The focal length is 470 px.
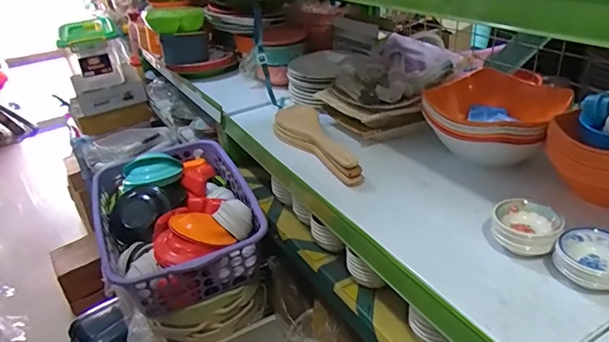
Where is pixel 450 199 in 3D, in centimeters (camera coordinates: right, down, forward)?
(26.0, 5.0, 82.6)

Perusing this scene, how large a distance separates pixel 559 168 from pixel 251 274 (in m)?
0.600

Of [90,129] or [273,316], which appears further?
[90,129]

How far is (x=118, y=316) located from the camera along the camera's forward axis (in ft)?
4.866

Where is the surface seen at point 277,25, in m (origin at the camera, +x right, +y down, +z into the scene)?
(-0.073, -0.385, 1.232)

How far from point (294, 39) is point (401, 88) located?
44.5 centimetres

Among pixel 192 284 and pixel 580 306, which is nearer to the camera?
pixel 580 306

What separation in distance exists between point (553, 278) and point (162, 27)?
1173 mm

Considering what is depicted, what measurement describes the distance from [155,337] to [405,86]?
2.452ft

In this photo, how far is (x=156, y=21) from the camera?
136.8 cm

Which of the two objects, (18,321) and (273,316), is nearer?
(273,316)

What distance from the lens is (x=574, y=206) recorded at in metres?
0.766

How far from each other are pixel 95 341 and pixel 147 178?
27.19 inches

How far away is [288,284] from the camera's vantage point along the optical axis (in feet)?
3.451

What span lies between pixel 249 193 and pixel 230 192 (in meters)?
0.092

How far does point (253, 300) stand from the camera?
1.047 metres

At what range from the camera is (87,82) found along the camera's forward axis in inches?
62.34

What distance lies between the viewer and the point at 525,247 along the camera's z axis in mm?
637

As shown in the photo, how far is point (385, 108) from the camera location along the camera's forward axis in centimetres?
91.2

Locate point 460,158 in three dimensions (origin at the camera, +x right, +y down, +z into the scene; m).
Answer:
(0.289, -0.024, 0.861)

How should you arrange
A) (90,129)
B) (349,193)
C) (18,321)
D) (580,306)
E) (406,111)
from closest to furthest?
(580,306) → (349,193) → (406,111) → (90,129) → (18,321)

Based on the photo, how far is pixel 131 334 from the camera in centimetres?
106.7

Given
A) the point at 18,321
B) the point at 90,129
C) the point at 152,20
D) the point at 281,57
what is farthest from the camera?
the point at 18,321
